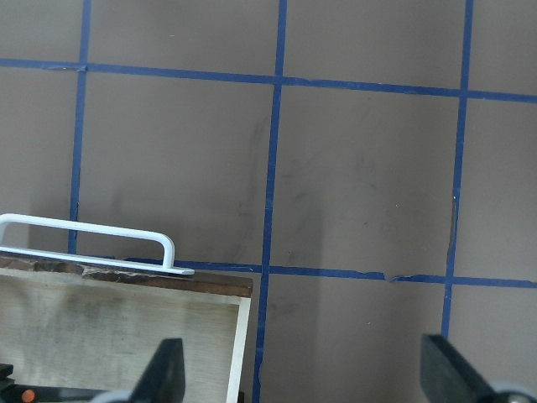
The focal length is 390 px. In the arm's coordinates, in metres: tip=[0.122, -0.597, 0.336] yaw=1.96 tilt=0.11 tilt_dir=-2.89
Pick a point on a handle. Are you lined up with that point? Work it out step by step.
Handle: pixel (6, 218)
Spot straight below the gripper: (276, 252)
Gap right in the picture ≈ -0.247 m
Gap up in the picture ≈ 0.052 m
Picture right, in the arm's axes = (cos(yaw), sin(yaw)) = (cos(1.96), sin(1.96)) = (-0.379, 0.925)
Picture up, in the arm's axes = (-sin(yaw), cos(yaw)) = (-0.925, -0.379)
Move = gap right × picture right + gap up × picture up = -0.247 × (-0.379, 0.925) + 0.052 × (-0.925, -0.379) = (0.046, -0.248) m
Target = tip + move = (0.122, -0.597) + (0.046, -0.248) = (0.168, -0.845) m
Length of the move = √(0.046² + (-0.248)²) = 0.252 m
Lined up (within 0.02 m)? 0.252 ≥ 0.02, so no
